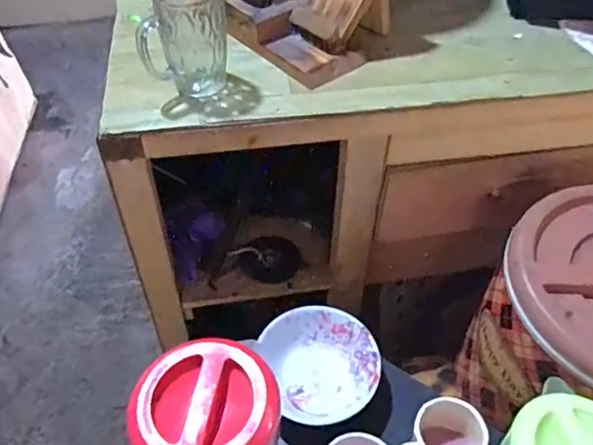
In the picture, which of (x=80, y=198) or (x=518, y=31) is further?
(x=80, y=198)

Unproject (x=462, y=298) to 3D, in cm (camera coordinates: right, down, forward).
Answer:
(30.3, 13.9, 101.5)

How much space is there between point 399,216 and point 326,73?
22.9 centimetres

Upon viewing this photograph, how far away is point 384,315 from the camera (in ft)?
3.395

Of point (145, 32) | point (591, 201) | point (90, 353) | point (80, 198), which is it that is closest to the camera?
point (145, 32)

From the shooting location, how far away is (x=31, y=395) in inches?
58.78

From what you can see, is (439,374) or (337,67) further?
(439,374)

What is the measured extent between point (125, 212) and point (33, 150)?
1.605m

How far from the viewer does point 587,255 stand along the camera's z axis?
2.062ft

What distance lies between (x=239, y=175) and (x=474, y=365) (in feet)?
1.387

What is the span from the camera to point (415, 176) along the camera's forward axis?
28.59 inches

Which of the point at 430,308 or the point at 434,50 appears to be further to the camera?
the point at 430,308

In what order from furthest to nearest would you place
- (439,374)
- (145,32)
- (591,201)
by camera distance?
(439,374)
(591,201)
(145,32)

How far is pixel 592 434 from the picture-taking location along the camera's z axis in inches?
18.93

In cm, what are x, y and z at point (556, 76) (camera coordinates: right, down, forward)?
(31.6, -17.8, 67.2)

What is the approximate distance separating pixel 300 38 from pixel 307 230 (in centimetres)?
31.8

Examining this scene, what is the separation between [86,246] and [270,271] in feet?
3.764

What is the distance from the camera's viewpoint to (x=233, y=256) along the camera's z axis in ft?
2.841

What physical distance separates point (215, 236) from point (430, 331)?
460mm

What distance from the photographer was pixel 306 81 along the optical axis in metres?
0.663

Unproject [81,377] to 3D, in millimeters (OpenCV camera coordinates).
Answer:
(-585, 419, 1496)

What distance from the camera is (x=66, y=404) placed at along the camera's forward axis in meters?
1.460

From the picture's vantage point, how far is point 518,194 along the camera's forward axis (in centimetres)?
76.6
